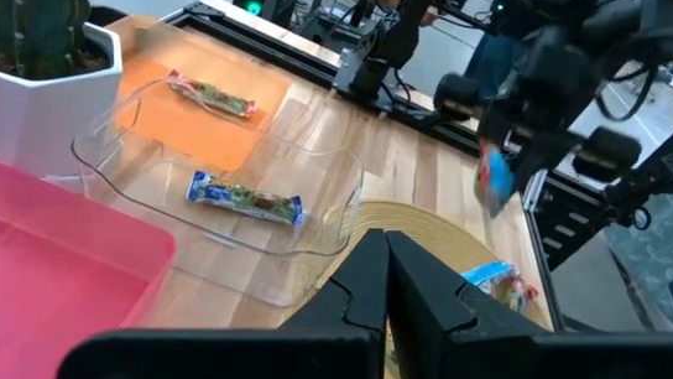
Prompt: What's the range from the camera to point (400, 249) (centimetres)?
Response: The camera is 9.0 cm from point (400, 249).

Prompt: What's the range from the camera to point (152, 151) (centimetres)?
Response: Close to 50.7 cm.

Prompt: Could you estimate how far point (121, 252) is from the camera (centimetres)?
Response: 37.6 cm from the camera.

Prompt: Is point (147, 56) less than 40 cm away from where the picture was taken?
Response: No.

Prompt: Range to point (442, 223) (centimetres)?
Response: Maybe 60.9 cm.

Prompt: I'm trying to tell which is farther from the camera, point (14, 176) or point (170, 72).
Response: Point (170, 72) is more distant.

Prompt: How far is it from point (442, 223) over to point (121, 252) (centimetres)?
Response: ~42.8 cm

